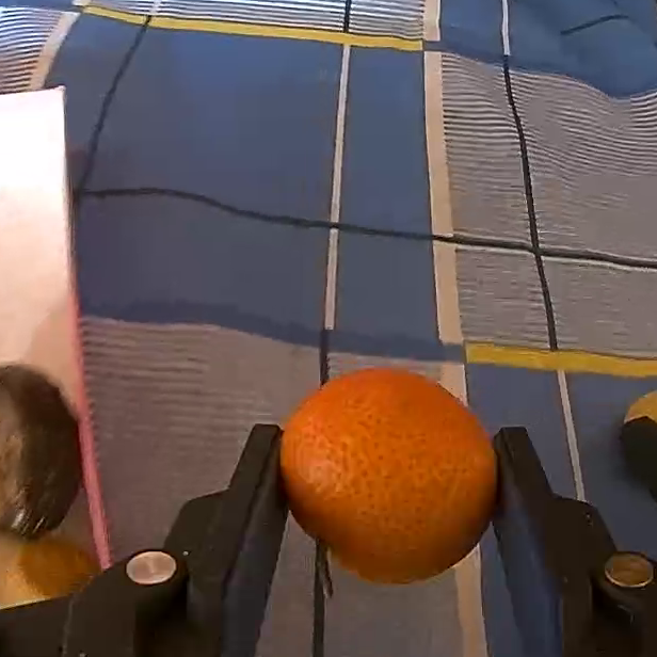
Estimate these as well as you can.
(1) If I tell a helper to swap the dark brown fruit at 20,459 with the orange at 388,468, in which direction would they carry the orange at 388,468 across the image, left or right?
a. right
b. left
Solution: b. left
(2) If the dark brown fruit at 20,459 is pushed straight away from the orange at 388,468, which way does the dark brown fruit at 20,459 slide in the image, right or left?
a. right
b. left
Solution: b. left
